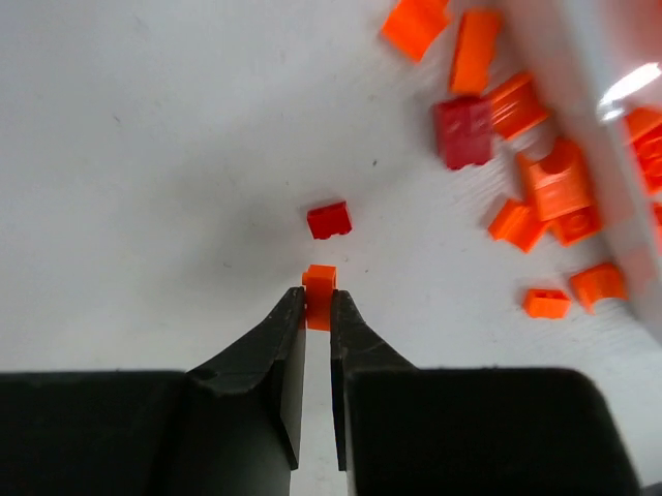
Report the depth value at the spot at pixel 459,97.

Around 13.5 cm.

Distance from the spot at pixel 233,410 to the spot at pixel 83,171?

Around 14.7 cm.

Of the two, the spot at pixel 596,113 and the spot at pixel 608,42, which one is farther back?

The spot at pixel 608,42.

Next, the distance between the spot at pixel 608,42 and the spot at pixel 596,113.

Around 4.2 cm.

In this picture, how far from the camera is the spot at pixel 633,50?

Around 12.4 cm.

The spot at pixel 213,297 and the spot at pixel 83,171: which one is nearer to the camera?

The spot at pixel 83,171.

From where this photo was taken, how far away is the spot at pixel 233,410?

Around 4.6 cm.

